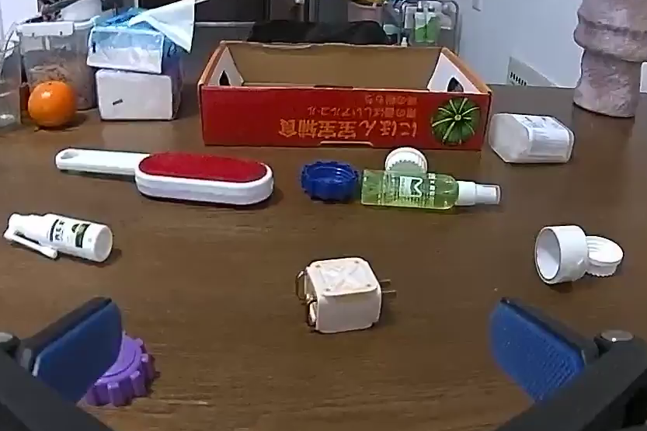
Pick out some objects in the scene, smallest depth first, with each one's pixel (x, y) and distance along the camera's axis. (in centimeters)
1. purple gear: [130, 377], 30.4 cm
2. white cube block: [342, 294], 35.9 cm
3. white round container: [563, 253], 39.1 cm
4. small white bottle: [50, 235], 42.5 cm
5. green spray bottle: [398, 189], 51.5 cm
6. red white lint brush: [188, 177], 51.5 cm
7. blue plastic gear: [321, 181], 53.1 cm
8. small white bottle: [516, 138], 61.9 cm
9. red cardboard box: [250, 94], 62.0 cm
10. orange fruit: [50, 104], 67.1 cm

